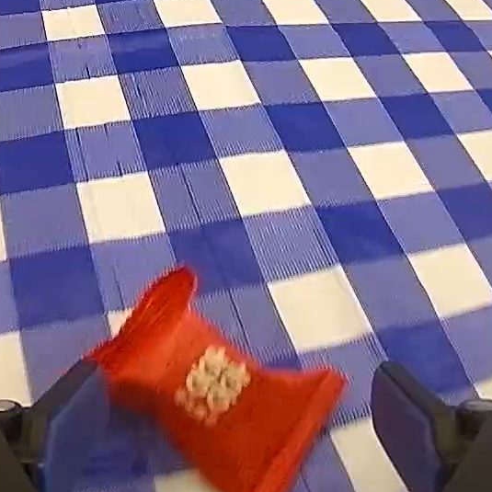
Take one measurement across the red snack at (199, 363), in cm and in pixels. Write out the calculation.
Actual span ≈ 6.3 cm
Edge pixels: (135, 307), (304, 454)
Apparent span = sqrt((304 - 135)^2 + (454 - 307)^2) = 224 px
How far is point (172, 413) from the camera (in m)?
0.173
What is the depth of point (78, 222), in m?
0.231
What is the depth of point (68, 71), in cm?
27.8
